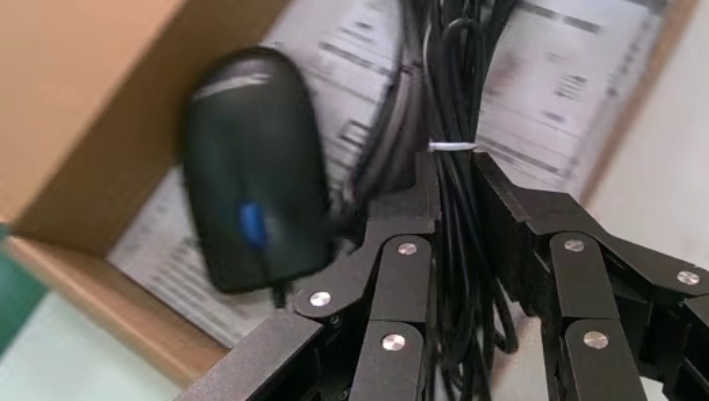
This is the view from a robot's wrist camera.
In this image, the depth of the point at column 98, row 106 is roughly 24.1cm.
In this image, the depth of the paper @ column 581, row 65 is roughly 24.0cm.
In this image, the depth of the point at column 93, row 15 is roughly 25.8cm.
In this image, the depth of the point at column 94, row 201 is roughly 25.8cm.
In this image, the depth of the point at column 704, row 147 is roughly 21.8cm.
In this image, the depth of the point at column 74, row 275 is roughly 22.8cm.
